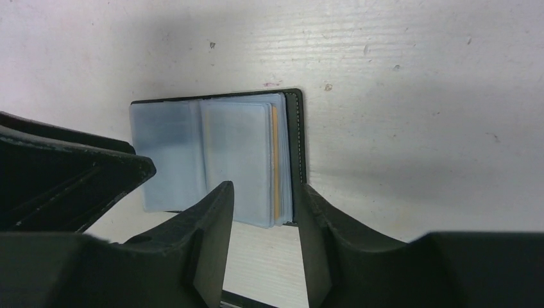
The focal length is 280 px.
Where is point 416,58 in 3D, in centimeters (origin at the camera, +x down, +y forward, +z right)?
(-5.7, 16.5, 8.8)

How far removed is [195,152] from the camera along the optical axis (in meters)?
0.23

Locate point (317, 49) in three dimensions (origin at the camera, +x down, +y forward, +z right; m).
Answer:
(-0.069, 0.184, 0.032)

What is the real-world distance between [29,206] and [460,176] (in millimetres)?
238

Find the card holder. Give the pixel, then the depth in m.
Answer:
[218,154], 0.221 m

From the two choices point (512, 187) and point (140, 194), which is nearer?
point (512, 187)

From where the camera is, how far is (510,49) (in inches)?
5.81

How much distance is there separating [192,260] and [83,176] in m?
0.12

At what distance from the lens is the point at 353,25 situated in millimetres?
173

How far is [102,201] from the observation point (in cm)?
15.9

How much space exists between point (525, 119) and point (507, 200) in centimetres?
4.9

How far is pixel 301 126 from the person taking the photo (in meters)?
0.20

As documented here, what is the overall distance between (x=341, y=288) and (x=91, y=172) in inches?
5.78

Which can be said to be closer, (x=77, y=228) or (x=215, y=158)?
(x=77, y=228)

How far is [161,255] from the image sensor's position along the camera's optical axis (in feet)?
0.16

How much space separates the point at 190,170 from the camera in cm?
23.8

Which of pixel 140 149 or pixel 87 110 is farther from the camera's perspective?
pixel 87 110

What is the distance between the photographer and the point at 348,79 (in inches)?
7.15
